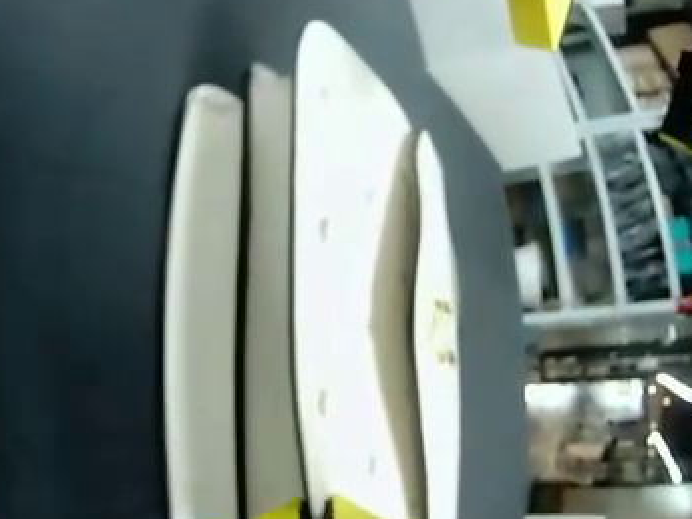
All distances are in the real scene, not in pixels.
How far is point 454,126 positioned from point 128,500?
490 millimetres

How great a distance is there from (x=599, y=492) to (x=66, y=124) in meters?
4.222

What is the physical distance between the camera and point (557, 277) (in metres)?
2.418

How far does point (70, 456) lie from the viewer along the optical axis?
91mm

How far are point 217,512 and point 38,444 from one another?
0.220 ft

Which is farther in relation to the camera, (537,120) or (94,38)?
(537,120)

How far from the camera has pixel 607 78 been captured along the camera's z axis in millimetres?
2615

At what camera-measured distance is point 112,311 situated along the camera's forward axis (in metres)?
0.115

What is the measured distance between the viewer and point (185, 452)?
120 mm

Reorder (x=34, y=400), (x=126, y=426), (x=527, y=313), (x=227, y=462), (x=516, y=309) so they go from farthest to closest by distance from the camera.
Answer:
(x=527, y=313)
(x=516, y=309)
(x=227, y=462)
(x=126, y=426)
(x=34, y=400)

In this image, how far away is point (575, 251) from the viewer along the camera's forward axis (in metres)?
2.513

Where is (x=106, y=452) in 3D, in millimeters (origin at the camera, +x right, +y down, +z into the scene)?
(-71, 55, 101)

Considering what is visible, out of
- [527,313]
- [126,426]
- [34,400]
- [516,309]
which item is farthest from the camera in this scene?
[527,313]

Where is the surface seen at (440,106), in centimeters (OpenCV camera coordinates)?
(10.8, -17.9, 45.8)

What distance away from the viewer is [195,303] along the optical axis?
0.453 ft

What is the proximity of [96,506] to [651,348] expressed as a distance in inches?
111.08

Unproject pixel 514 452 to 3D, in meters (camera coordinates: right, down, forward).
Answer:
(0.241, 0.257, 0.513)

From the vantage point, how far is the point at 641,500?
2.598 metres

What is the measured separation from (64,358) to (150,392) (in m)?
0.032

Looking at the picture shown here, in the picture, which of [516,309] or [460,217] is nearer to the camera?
[460,217]

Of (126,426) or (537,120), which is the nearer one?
(126,426)

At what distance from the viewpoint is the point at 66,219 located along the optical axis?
10.8 centimetres

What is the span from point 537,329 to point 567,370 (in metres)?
0.638
